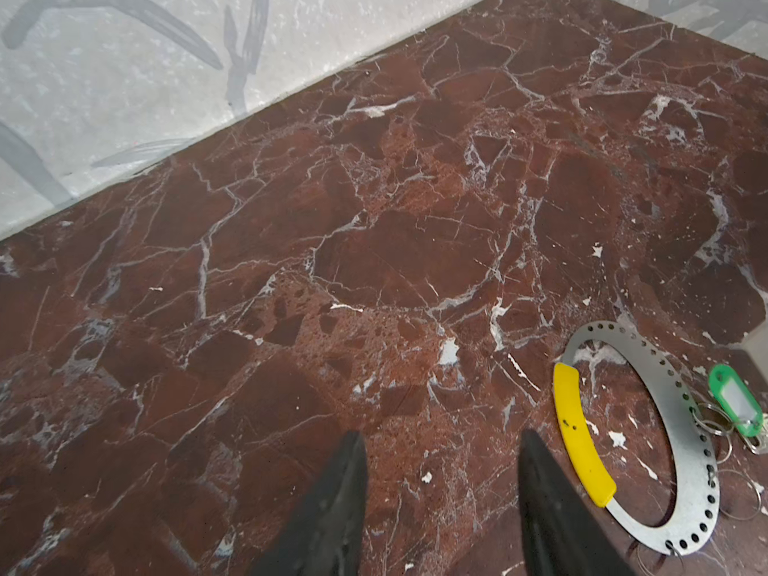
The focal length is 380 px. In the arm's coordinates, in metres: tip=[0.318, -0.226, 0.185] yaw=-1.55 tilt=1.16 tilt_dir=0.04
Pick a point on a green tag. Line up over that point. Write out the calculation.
Green tag: at (728, 387)
Spot straight below the gripper: (446, 524)
Gap right in the picture ≈ 0.183 m
Gap up in the picture ≈ 0.063 m
Picture right, in the arm's axes = (cos(yaw), sin(yaw)) = (cos(-1.55), sin(-1.55)) = (0.021, -1.000)
Picture up, in the arm's axes = (-sin(yaw), cos(yaw)) = (1.000, 0.021)
Move = gap right · picture right + gap up · picture up = 0.183 · (0.021, -1.000) + 0.063 · (1.000, 0.021) = (0.067, -0.182) m
Goal = tip + move = (0.318, -0.226) + (0.067, -0.182) = (0.385, -0.408) m
Distance to move = √(0.067² + (-0.182)²) = 0.194 m
Lined up before moving (within 0.02 m)? 0.194 ≥ 0.02, so no
